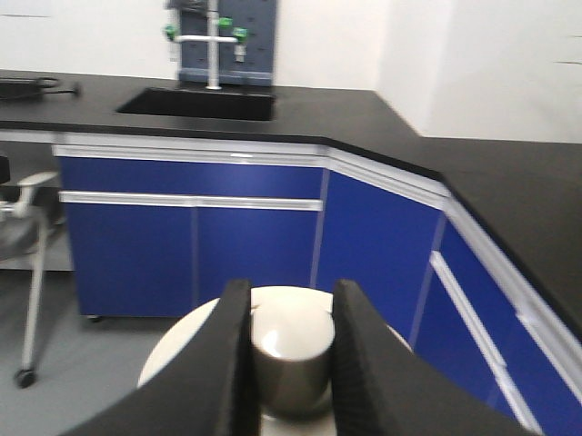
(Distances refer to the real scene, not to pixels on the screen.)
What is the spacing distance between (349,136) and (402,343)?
4.044 ft

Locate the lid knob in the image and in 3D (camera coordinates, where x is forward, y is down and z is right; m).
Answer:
[288,362], at (0.100, 0.035, 0.000)

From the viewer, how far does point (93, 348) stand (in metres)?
1.527

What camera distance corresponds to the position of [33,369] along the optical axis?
4.619ft

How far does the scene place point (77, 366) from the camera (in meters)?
1.450

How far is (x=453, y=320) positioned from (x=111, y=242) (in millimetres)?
1037

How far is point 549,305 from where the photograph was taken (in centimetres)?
64.9

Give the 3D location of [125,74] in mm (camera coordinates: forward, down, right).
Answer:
(1905, -543, -686)

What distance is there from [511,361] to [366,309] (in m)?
0.791

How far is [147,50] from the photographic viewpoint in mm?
1863

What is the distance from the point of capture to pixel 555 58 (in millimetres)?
1222

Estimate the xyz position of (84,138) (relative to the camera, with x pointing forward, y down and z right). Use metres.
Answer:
(1.295, -0.185, -0.583)

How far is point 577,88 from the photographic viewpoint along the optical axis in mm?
1260

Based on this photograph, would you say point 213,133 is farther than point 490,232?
Yes

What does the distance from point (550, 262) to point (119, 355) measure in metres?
1.313

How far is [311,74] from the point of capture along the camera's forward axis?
6.258 ft

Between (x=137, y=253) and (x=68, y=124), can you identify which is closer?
(x=68, y=124)

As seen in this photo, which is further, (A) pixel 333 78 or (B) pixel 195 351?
(A) pixel 333 78
